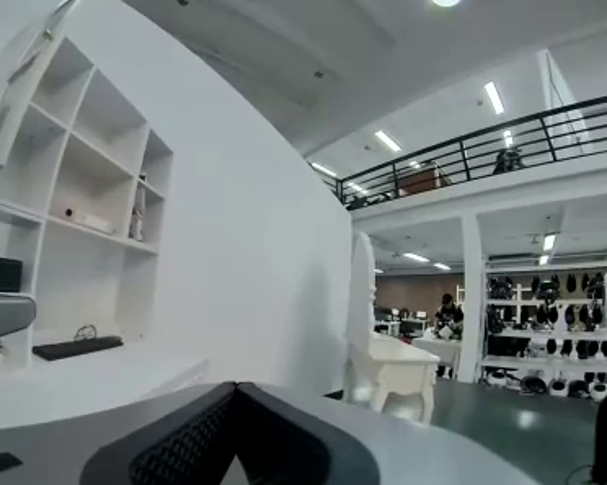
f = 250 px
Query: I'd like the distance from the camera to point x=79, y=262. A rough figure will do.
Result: I'd estimate 93 centimeters.
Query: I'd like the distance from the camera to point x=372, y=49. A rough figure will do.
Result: I'd estimate 426 centimeters.
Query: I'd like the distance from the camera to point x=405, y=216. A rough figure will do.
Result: I'd estimate 434 centimeters.
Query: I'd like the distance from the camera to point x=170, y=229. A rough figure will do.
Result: I'd estimate 127 centimeters.
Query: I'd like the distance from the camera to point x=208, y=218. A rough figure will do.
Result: I'd estimate 149 centimeters.
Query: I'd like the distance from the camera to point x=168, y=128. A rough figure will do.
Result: I'd estimate 138 centimeters.
